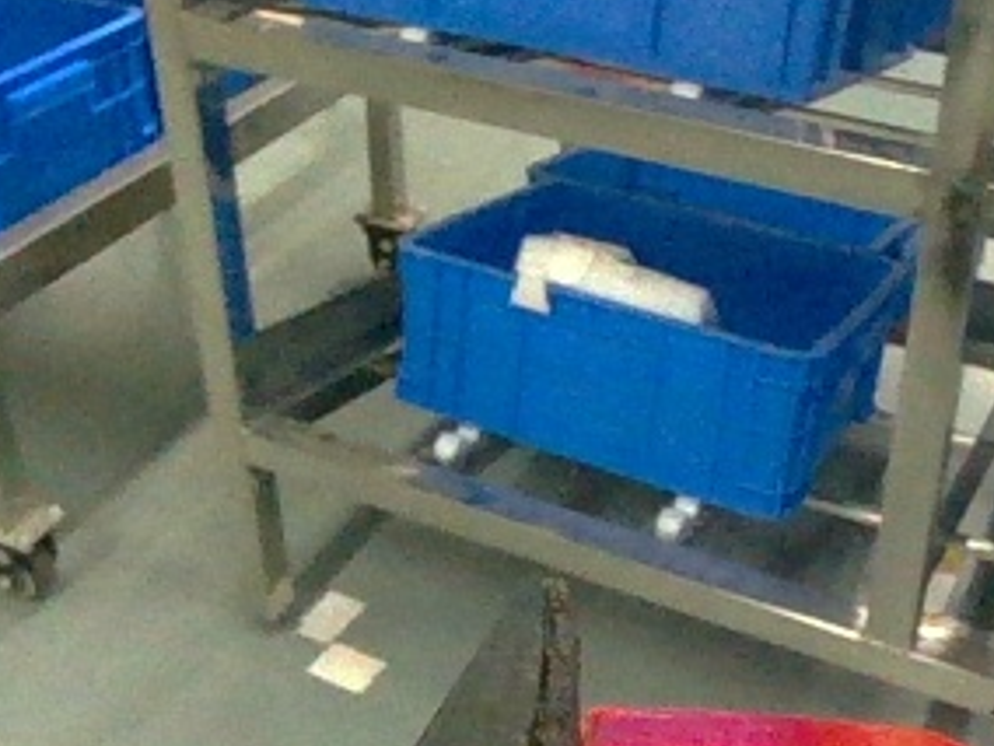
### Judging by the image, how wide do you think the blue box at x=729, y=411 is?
0.46m

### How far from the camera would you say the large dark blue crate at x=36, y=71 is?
1.41m

